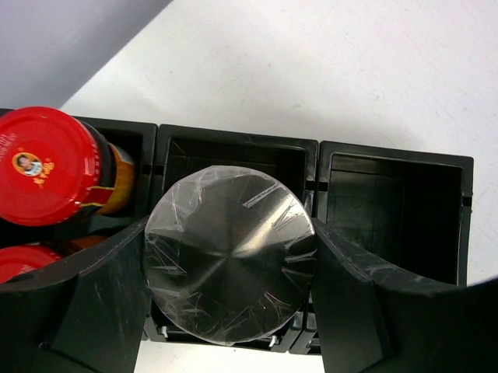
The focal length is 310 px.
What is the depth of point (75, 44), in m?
0.300
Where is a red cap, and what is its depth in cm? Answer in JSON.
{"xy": [49, 153], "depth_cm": 16.1}
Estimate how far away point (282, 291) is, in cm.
11.2
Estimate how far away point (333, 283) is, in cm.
9.9
